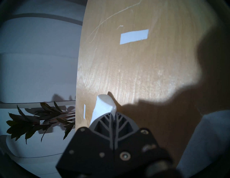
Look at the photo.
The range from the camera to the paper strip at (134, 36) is 9.8 centimeters.
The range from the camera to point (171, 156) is 6.3 centimeters.
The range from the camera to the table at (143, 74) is 9.0 centimeters.
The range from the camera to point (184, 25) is 5.5 centimeters.
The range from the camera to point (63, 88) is 148.0 centimeters.
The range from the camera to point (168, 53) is 6.9 centimeters.
